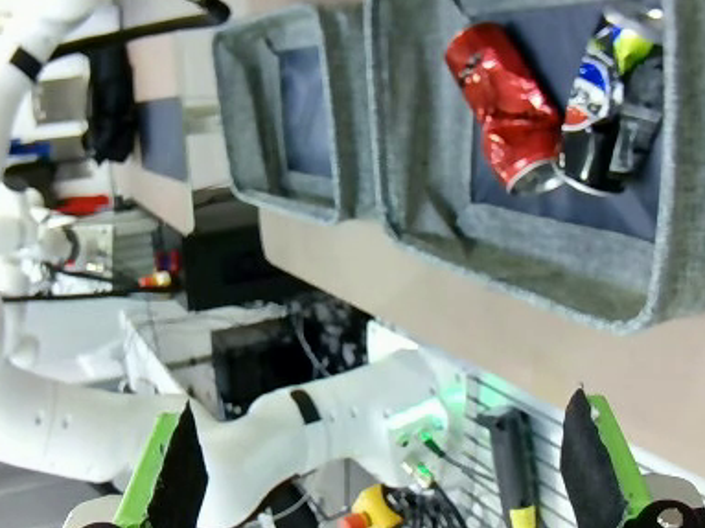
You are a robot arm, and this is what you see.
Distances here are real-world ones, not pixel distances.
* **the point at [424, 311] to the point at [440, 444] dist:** 29 cm
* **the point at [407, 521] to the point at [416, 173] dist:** 67 cm
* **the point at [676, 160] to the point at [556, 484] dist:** 54 cm
